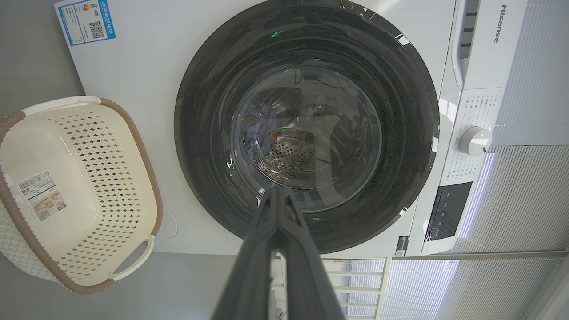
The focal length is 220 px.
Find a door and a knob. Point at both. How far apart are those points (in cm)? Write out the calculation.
Door: at (200, 133), depth ≈ 36.8 cm
Knob: at (474, 140), depth ≈ 34.6 cm
Difference across the image ≈ 45.7 cm
Depth difference = 36.8 - 34.6 = 2.2 cm
Distance = sqrt(difference across the image^2 + depth difference^2) = sqrt(45.7^2 + 2.2^2) = 45.8 cm
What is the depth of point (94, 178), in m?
0.421
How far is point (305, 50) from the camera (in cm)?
32.1
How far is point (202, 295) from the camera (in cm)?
85.8
